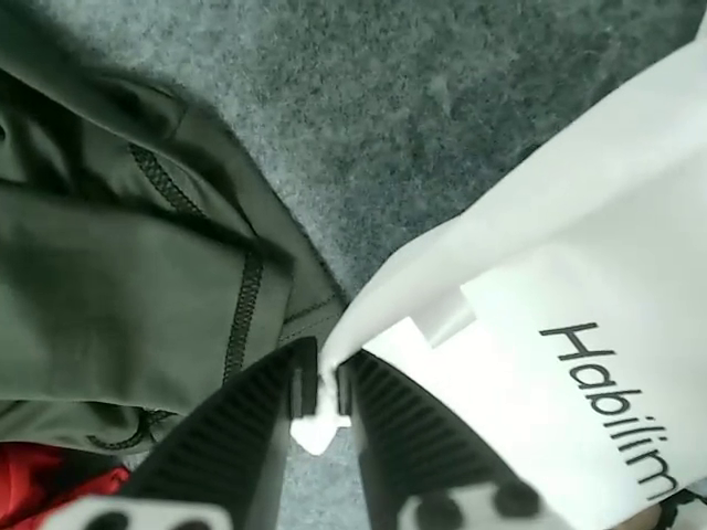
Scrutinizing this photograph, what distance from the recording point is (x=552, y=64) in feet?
0.521

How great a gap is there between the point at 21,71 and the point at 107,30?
3.2 cm

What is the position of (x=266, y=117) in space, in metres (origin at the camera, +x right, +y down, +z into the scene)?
(-0.028, -0.049, 0.165)

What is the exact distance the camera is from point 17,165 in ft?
0.446

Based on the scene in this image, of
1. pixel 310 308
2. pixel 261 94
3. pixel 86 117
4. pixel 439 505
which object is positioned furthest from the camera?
pixel 310 308

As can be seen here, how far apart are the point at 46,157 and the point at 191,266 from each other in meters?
0.051

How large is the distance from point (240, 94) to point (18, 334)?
9.7 cm

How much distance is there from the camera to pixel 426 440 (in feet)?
0.310

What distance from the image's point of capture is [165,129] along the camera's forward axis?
155mm

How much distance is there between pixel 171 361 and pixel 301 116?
0.096 meters

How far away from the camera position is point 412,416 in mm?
102

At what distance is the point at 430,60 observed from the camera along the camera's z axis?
0.520 feet

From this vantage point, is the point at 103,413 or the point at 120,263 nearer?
the point at 120,263

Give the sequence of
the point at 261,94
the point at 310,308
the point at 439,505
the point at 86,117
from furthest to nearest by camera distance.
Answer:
the point at 310,308 > the point at 261,94 > the point at 86,117 > the point at 439,505

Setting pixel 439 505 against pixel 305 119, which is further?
pixel 305 119

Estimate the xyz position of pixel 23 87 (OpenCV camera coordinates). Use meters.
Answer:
(-0.091, -0.050, 0.139)

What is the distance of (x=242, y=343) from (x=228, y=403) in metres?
0.080

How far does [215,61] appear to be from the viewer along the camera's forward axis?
15.9 cm

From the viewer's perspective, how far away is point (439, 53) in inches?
6.21

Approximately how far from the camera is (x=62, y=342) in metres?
0.150

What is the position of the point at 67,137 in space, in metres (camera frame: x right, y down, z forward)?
(-0.083, -0.038, 0.147)

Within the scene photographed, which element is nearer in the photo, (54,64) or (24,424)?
(54,64)

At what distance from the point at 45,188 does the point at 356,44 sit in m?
0.101
